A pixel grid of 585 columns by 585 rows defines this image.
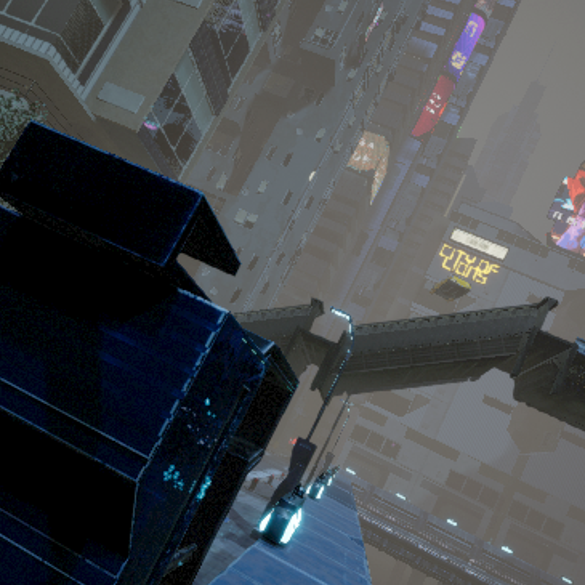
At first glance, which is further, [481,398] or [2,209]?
[481,398]

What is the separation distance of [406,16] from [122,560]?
59607mm

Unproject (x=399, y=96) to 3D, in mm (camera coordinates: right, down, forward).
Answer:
(15153, -26769, 76323)

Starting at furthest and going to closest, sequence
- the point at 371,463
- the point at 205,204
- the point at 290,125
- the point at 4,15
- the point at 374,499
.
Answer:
the point at 371,463 > the point at 374,499 > the point at 290,125 > the point at 4,15 > the point at 205,204

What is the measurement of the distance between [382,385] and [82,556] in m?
17.7

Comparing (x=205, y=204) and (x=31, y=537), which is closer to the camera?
(x=205, y=204)

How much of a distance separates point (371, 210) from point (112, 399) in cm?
8061

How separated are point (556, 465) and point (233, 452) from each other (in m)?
81.1

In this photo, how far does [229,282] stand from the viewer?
40.4m

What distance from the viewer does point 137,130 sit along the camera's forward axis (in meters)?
24.6

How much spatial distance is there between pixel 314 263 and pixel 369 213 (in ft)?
54.7

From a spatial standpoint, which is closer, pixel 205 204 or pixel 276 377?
pixel 205 204

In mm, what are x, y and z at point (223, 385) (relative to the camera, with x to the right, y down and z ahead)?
(-446, 621, 3280)

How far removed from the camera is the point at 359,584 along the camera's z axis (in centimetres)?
471

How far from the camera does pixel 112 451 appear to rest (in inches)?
104

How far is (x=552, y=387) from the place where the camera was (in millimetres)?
16204

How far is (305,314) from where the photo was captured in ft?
56.6

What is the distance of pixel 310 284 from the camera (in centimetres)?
6869

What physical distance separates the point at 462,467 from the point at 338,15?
6141 cm

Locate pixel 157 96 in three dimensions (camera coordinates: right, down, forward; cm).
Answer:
(-619, -877, 2511)

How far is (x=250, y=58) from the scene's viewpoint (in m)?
32.3

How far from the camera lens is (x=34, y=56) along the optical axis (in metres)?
22.1

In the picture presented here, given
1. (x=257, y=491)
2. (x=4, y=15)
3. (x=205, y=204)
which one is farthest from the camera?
(x=4, y=15)
